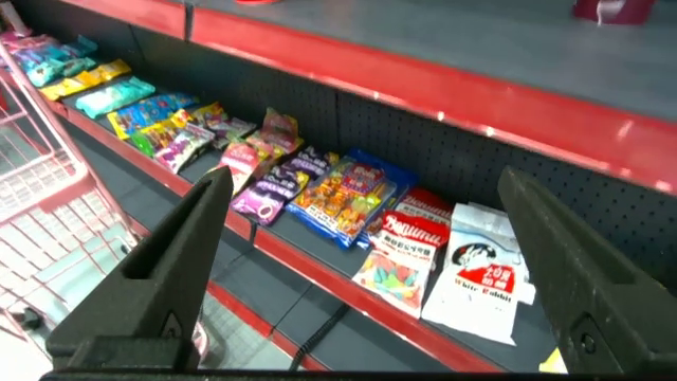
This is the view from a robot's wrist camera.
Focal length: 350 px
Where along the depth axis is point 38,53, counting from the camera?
~138.8 centimetres.
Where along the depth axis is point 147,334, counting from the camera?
~7.0 centimetres.
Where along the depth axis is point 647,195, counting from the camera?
~55.2 centimetres.
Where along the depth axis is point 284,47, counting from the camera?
~36.6 centimetres.
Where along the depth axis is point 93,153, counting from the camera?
~153.5 centimetres.
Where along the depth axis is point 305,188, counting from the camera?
~75.0 centimetres.
